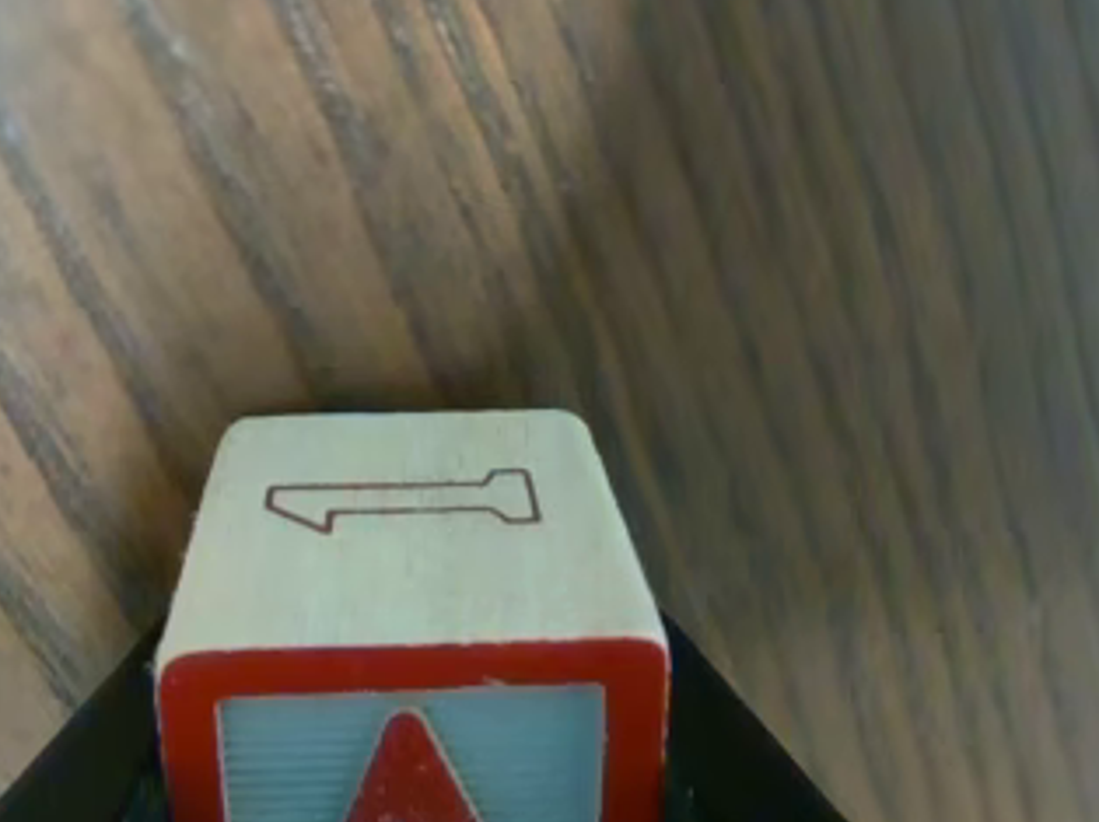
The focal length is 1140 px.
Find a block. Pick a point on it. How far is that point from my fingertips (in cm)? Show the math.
Where the fingertips would meet: pixel (396, 669), depth: about 9.5 cm
Block: pixel (411, 652), depth: about 6.8 cm
Ahead = object depth - fingertip depth = 6.8 - 9.5 = -2.7 cm
Right of the fingertips: about 0.1 cm
Down from the fingertips: about -1.1 cm
Straight-line distance = sqrt(ahead^2 + right^2 + down^2) = sqrt((-2.7)^2 + 0.1^2 + (-1.1)^2) = 2.9 cm
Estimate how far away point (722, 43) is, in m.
0.10
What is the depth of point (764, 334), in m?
0.10
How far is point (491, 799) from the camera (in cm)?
7.1
